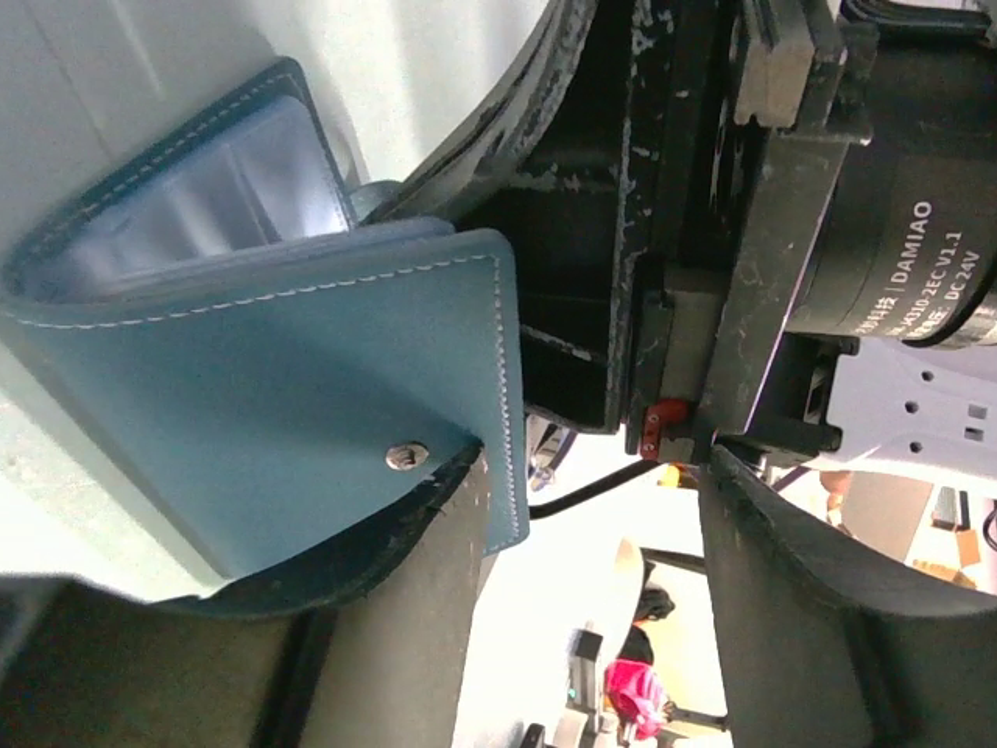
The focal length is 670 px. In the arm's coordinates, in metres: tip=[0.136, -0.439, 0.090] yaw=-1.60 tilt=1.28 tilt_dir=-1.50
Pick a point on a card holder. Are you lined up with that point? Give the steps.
Card holder: at (262, 342)
Going straight down, the gripper lands at: (266, 385)
Gap right in the picture ≈ -0.027 m
Gap up in the picture ≈ 0.046 m
Picture right, in the arm's axes = (cos(yaw), sin(yaw)) = (cos(-1.60), sin(-1.60)) = (-0.029, -1.000)
Picture up, in the arm's axes = (-sin(yaw), cos(yaw)) = (1.000, -0.029)
Move = gap right * picture right + gap up * picture up = -0.027 * (-0.029, -1.000) + 0.046 * (1.000, -0.029) = (0.047, 0.026) m
Goal = tip + move = (0.136, -0.439) + (0.047, 0.026) = (0.183, -0.413) m
Length of the move = sqrt(0.047^2 + 0.026^2) = 0.054 m
Lined up (within 0.02 m)? 0.054 >= 0.02, so no
